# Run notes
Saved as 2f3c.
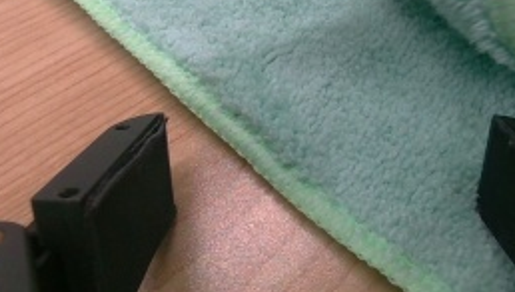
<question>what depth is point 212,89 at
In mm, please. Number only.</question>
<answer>119</answer>
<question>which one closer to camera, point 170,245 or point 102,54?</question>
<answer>point 170,245</answer>
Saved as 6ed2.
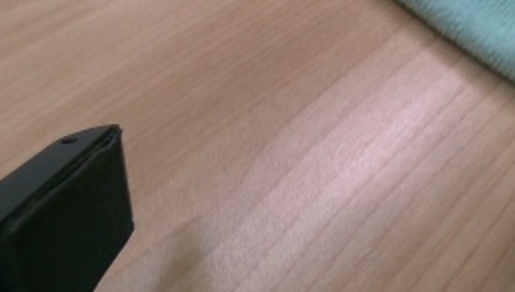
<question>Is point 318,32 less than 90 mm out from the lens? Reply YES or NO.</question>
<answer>NO</answer>
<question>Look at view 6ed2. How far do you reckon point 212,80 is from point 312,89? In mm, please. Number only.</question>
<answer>33</answer>
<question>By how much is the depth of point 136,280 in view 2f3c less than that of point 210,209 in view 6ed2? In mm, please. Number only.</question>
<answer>46</answer>
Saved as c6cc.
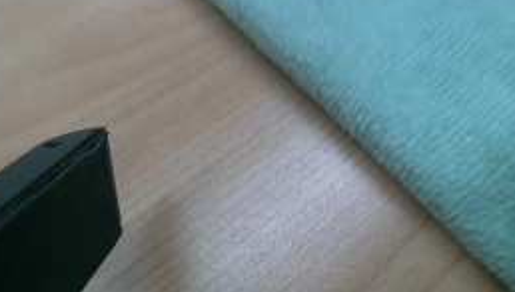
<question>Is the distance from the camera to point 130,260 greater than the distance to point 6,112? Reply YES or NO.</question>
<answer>NO</answer>
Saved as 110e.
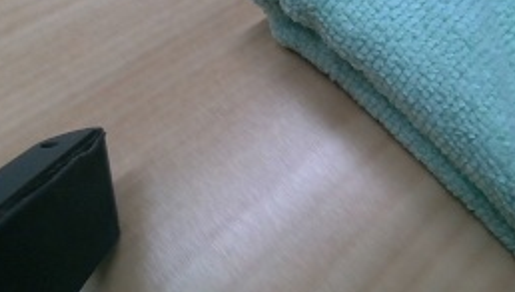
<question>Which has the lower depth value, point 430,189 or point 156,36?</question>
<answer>point 430,189</answer>
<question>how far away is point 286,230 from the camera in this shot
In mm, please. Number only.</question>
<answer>96</answer>
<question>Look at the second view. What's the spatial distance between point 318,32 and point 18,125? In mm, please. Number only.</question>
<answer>102</answer>
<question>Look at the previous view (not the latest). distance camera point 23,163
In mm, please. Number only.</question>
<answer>74</answer>
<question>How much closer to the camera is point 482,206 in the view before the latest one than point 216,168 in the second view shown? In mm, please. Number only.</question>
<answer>43</answer>
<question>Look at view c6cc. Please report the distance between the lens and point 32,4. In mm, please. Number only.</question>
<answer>148</answer>
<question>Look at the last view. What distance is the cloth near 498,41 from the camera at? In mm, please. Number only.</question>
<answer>88</answer>
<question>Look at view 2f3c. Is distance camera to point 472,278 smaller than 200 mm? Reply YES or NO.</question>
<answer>YES</answer>
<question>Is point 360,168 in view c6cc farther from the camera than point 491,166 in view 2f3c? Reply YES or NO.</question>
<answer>YES</answer>
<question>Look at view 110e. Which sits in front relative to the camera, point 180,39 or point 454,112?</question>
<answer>point 454,112</answer>
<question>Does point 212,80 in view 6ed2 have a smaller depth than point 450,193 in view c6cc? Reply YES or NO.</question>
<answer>NO</answer>
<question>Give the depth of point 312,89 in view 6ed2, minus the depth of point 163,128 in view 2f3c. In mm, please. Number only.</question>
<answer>52</answer>
